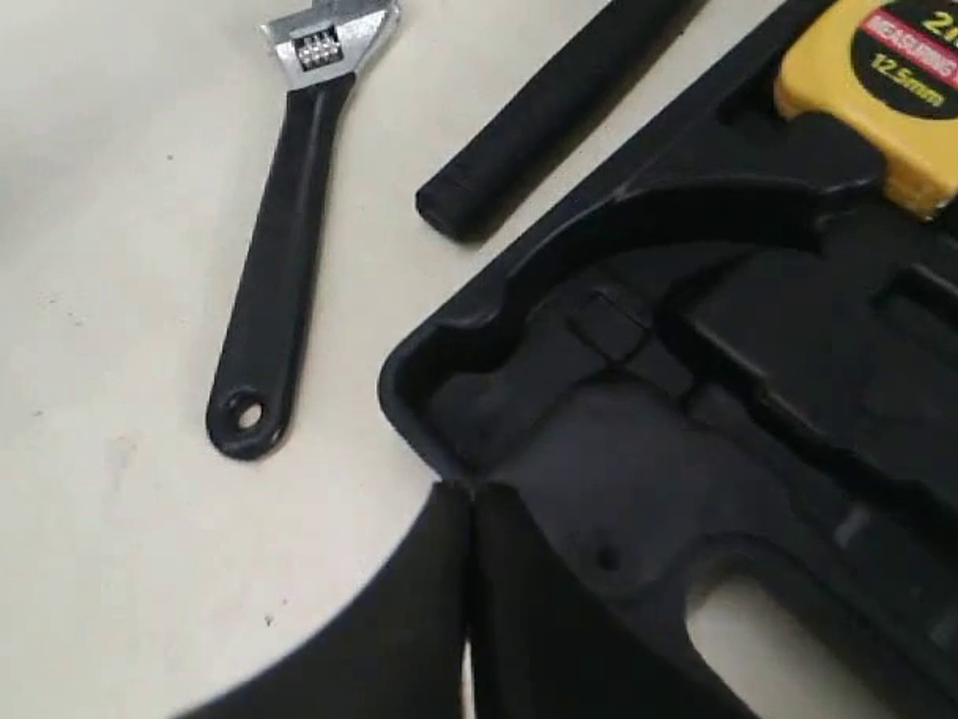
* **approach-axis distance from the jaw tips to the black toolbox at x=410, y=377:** 9.2 cm.
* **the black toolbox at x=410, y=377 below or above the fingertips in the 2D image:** Above.
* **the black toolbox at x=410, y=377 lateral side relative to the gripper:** Left.
